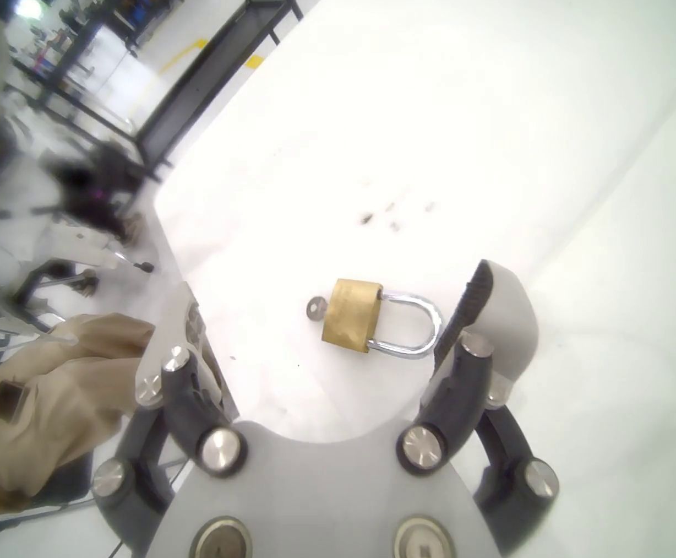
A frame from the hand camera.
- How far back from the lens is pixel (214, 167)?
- 0.34 m.
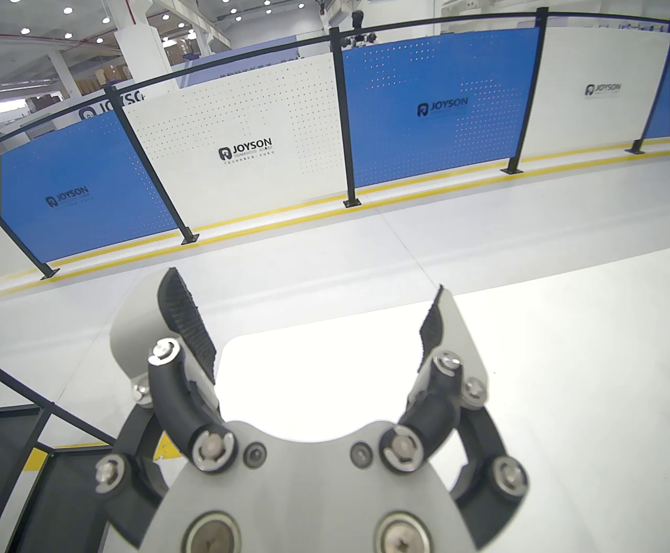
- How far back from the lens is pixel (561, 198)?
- 1.67 m.
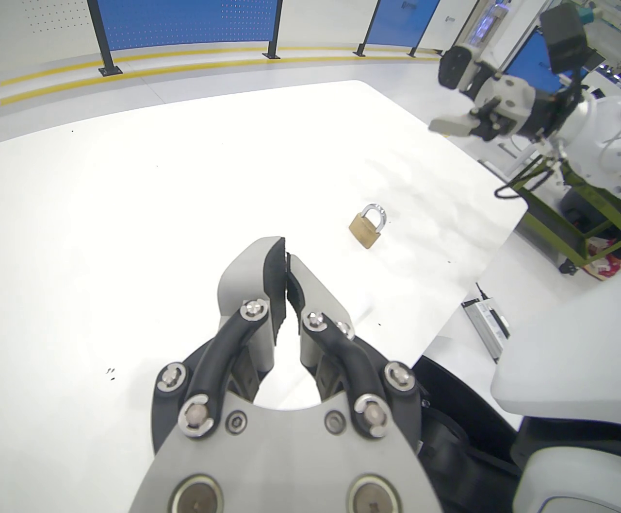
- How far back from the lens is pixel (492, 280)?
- 1.26 m.
